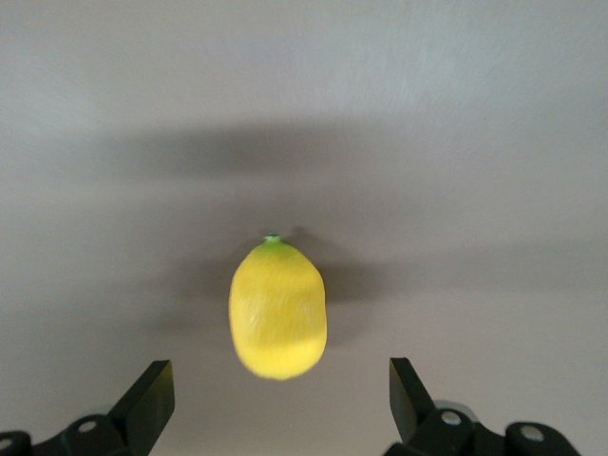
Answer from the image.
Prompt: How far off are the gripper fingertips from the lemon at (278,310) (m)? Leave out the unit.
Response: 0.050

